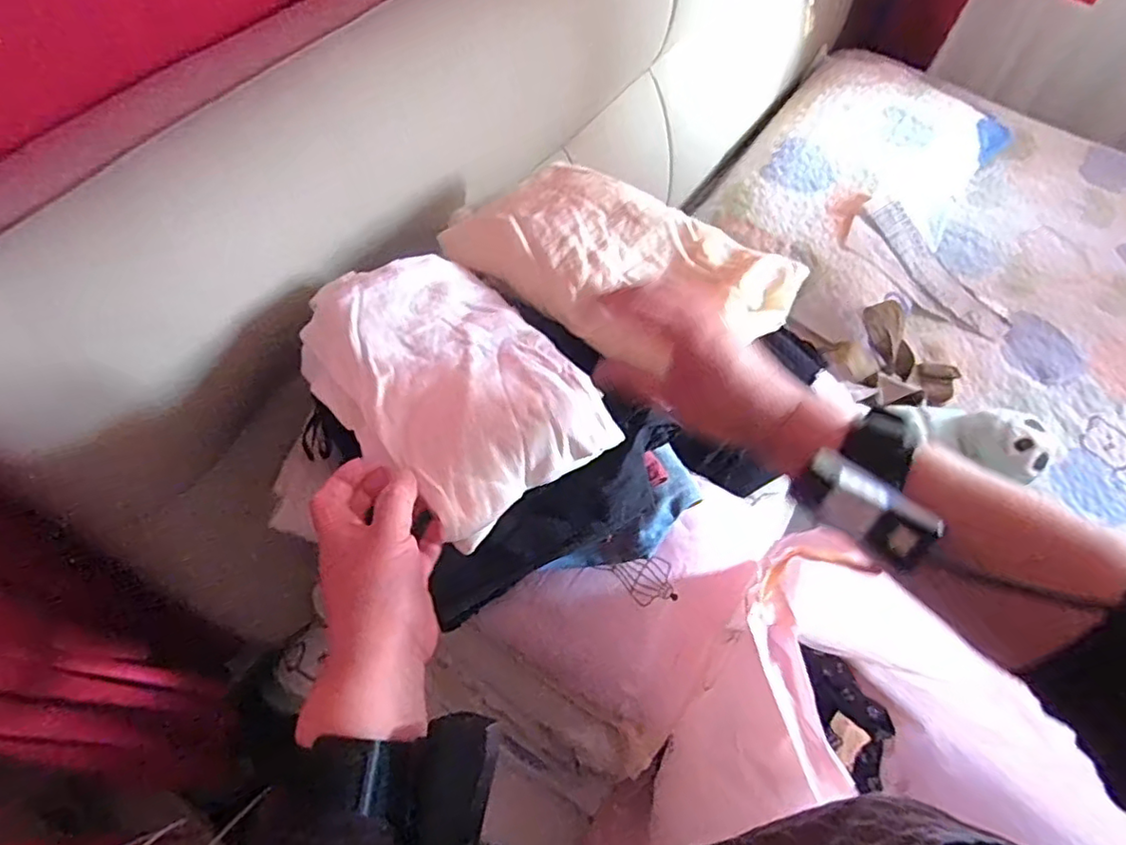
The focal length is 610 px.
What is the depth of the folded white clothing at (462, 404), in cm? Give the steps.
Opposite edges: (339, 277), (542, 486)
True size ≈ 22.4 cm
Size in pixels = √((542 - 339)² + (486 - 277)²) = 291 px
Distance = focal length × true size / size in pixels = 610 × 22.4 / 291 = 47.0 cm
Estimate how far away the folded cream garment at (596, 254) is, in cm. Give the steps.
Opposite edges: (479, 207), (761, 336)
True size ≈ 27.5 cm
Size in pixels = √((761 - 479)² + (336 - 207)²) = 310 px
Distance = focal length × true size / size in pixels = 610 × 27.5 / 310 = 54.1 cm
